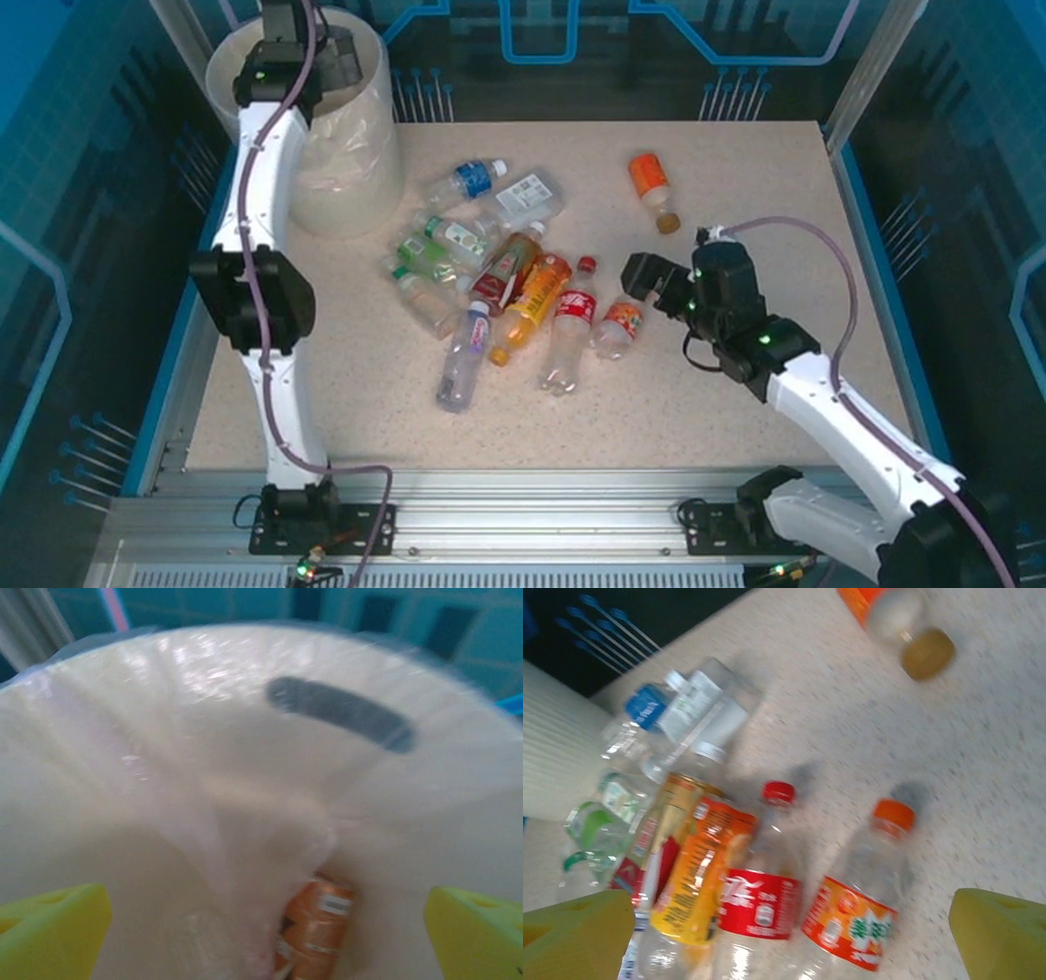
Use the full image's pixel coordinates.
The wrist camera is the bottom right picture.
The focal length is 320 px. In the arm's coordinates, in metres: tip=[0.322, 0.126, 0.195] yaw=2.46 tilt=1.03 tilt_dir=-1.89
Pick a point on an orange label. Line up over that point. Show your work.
Orange label: pixel (862, 902)
Where the gripper would land: (913, 930)
Gap right in the image ≈ -0.018 m
Gap up in the image ≈ 0.014 m
Image right, in the arm's axes = (cos(yaw), sin(yaw)) = (cos(2.46), sin(2.46)) = (-0.777, 0.630)
Image up, in the arm's axes = (-sin(yaw), cos(yaw)) = (-0.630, -0.777)
Move = gap right * image right + gap up * image up = -0.018 * (-0.777, 0.630) + 0.014 * (-0.630, -0.777) = (0.005, -0.022) m
New position = tip + move = (0.322, 0.126) + (0.005, -0.022) = (0.327, 0.104) m
Distance to move = sqrt(0.005^2 + (-0.022)^2) = 0.023 m
Already lined up (within 0.02 m)? 0.023 >= 0.02, so no
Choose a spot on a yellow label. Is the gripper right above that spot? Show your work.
Yellow label: pixel (698, 869)
Where the gripper would land: (913, 930)
Gap right in the image ≈ -0.158 m
Gap up in the image ≈ 0.051 m
Image right, in the arm's axes = (cos(yaw), sin(yaw)) = (cos(2.46), sin(2.46)) = (-0.777, 0.630)
Image up, in the arm's axes = (-sin(yaw), cos(yaw)) = (-0.630, -0.777)
Move = gap right * image right + gap up * image up = -0.158 * (-0.777, 0.630) + 0.051 * (-0.630, -0.777) = (0.091, -0.139) m
New position = tip + move = (0.322, 0.126) + (0.091, -0.139) = (0.413, -0.013) m
Distance to move = sqrt(0.091^2 + (-0.139)^2) = 0.166 m
Lined up (within 0.02 m)? 0.166 >= 0.02, so no
